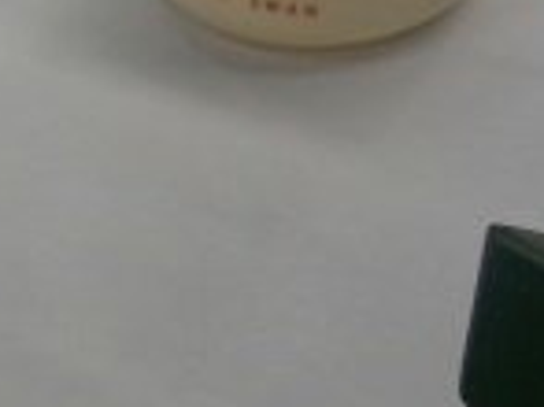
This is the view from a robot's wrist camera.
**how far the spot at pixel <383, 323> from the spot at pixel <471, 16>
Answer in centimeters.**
10.5 cm

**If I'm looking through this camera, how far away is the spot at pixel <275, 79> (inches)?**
8.9 in

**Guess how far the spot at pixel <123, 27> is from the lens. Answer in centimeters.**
24.1 cm

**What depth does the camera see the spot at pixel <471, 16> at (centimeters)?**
24.3 cm

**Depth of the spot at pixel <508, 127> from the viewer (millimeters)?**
217 mm

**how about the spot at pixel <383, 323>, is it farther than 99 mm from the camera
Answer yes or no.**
yes

